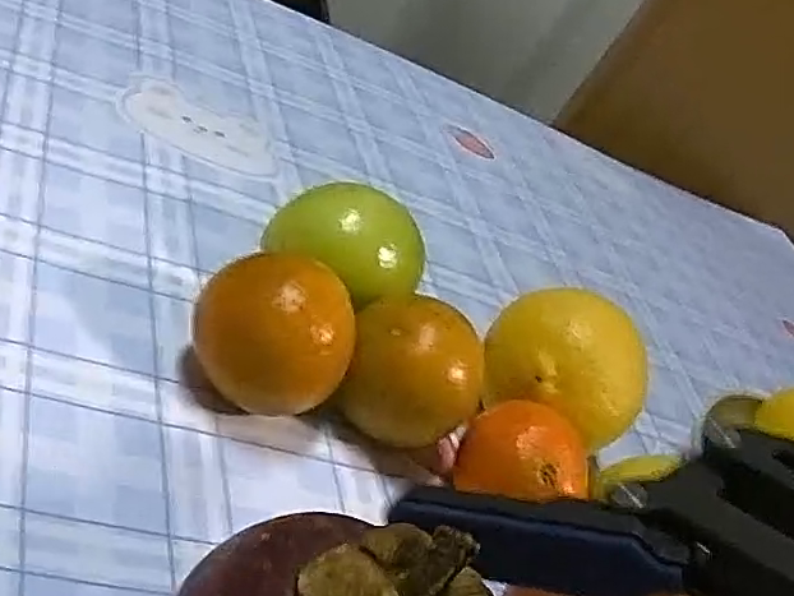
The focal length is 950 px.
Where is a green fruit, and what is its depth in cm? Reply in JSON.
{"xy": [359, 232], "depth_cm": 25.4}
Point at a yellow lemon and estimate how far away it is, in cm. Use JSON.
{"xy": [564, 349], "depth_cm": 26.0}
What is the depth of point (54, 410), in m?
0.22
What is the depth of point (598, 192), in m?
0.53
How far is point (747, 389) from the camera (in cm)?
44.7
